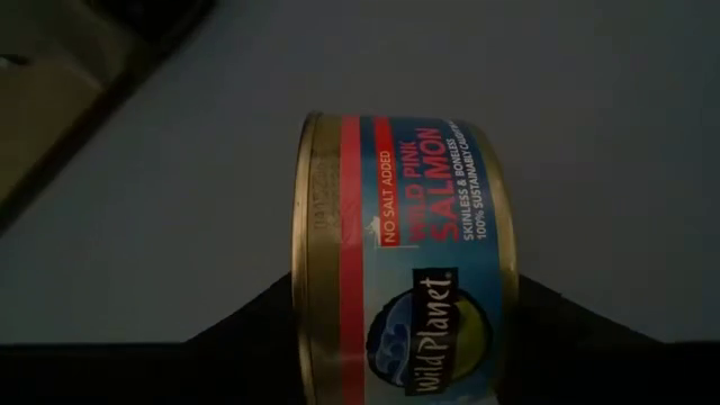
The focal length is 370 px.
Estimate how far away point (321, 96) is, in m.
0.20
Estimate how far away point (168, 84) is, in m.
0.22
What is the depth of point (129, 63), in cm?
21.7
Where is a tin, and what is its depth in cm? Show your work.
Pixel: (406, 273)
Endpoints: (293, 258), (514, 258)
Apparent size = 514 - 293 = 221 px
Actual size: about 4.5 cm
Depth = focal length * actual size / apparent size = 370 * 4.5 / 221 = 7.5 cm
